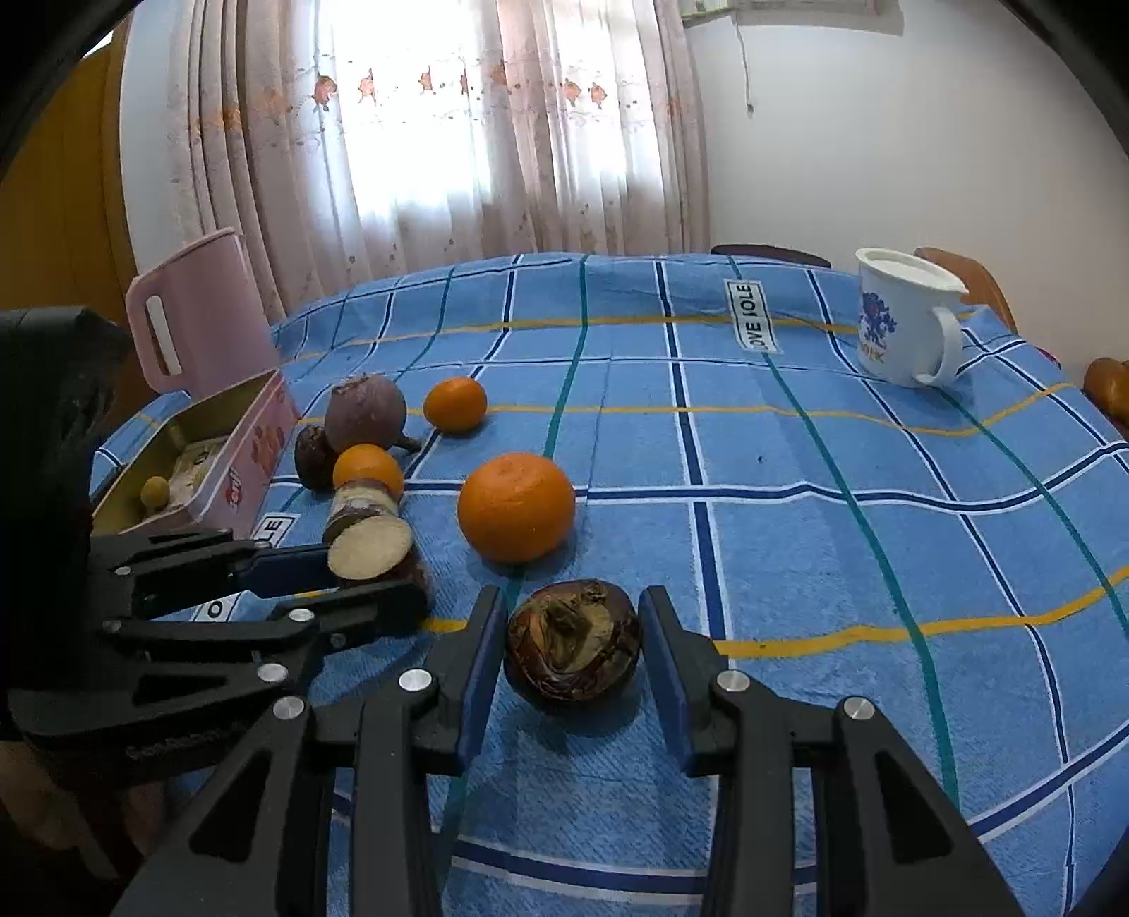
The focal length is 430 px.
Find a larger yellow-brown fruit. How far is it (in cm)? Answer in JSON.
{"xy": [515, 501], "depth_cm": 16.0}
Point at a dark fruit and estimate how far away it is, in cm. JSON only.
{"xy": [574, 638], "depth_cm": 10.8}
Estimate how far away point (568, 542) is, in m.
0.180
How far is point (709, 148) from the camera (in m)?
1.824
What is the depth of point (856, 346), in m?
0.321
